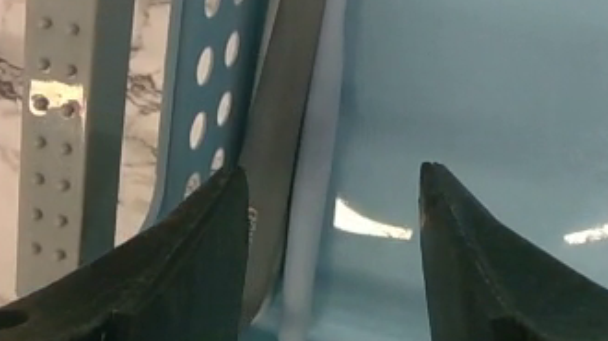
Moving straight along its axis, the tool tip reaches the level of the toothbrush handle at pixel 284,83 after 3 centimeters.
To line up with the toothbrush handle at pixel 284,83, the gripper must shift left.
